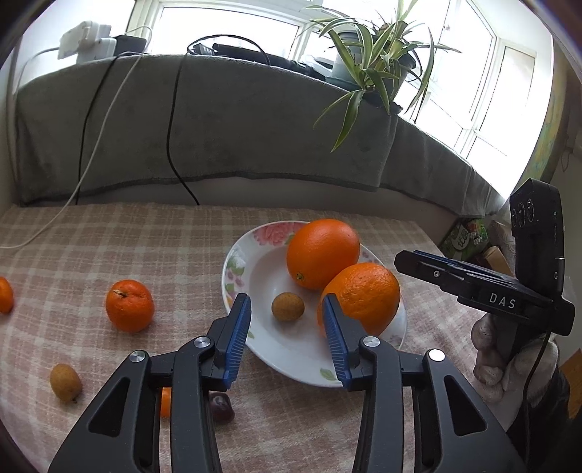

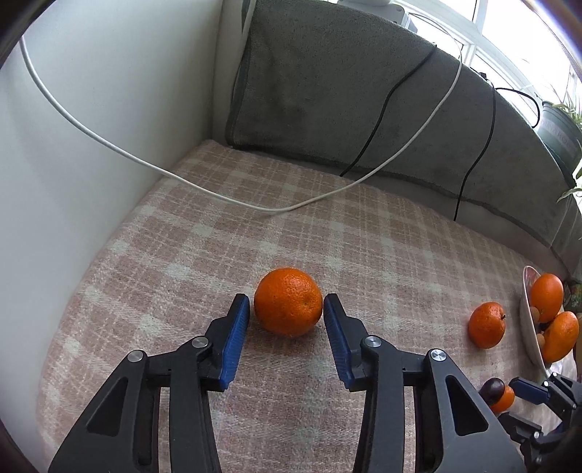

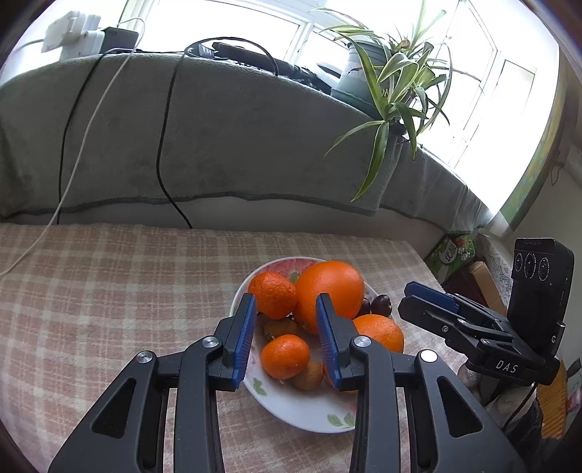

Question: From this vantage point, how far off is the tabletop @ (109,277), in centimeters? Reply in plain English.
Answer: It's 16.8 cm away.

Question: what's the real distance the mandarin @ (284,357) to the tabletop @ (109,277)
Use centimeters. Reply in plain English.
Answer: Roughly 18.1 cm in a straight line.

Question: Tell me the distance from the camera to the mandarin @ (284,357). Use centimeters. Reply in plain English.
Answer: 14.3 cm from the camera.

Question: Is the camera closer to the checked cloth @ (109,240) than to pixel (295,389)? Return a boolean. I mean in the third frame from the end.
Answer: False

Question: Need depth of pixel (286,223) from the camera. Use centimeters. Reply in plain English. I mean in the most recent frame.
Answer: That's 34.6 cm.

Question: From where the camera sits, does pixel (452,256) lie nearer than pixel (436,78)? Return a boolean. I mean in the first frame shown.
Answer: True

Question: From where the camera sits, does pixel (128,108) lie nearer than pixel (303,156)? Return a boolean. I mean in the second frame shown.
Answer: True

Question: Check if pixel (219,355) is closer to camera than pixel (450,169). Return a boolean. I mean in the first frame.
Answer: True

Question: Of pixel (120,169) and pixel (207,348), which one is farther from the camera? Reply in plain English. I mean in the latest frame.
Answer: Pixel (120,169) is further.

